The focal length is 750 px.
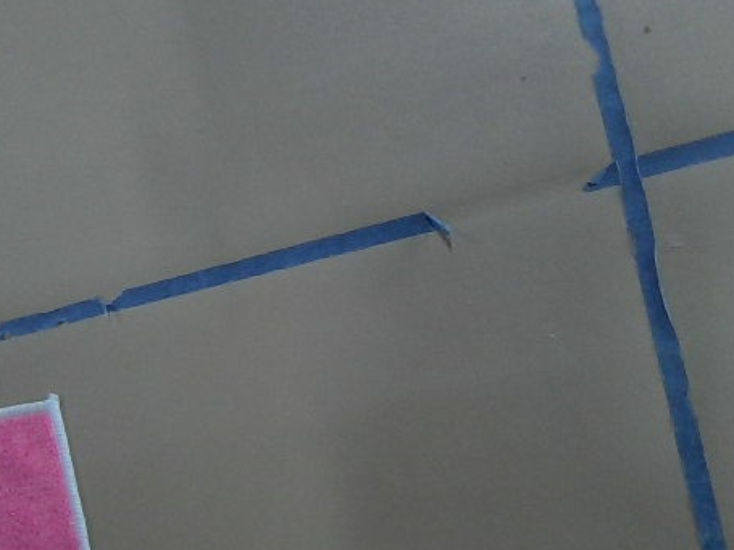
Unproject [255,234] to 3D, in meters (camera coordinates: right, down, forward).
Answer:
(-0.057, -0.020, 0.379)

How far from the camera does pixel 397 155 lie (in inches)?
14.26

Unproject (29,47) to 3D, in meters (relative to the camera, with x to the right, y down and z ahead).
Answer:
(-0.188, -0.127, 0.415)

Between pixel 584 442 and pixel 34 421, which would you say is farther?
pixel 34 421

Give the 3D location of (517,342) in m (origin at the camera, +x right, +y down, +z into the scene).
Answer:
(0.069, 0.031, 0.346)

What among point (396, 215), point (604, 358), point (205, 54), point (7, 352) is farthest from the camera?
point (7, 352)

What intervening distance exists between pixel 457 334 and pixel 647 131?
12.3 centimetres

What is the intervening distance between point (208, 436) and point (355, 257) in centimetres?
12.1

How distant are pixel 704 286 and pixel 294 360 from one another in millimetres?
192

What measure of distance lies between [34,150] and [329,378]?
8.28 inches

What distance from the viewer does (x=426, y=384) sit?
35.6 centimetres

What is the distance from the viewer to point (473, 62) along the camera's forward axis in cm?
35.5

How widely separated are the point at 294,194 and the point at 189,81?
84 mm

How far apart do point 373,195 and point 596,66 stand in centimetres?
11.6

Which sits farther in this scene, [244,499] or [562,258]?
[244,499]

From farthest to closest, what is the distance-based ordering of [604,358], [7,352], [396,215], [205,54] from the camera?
[7,352] > [205,54] > [396,215] > [604,358]

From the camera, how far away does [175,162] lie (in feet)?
1.284

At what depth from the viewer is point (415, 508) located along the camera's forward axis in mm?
355

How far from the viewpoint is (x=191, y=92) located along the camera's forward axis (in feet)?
1.279

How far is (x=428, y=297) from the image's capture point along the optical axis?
35.7 cm

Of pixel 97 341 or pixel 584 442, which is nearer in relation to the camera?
pixel 584 442

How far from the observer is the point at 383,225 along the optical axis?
1.191ft

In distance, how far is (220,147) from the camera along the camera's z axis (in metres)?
0.385
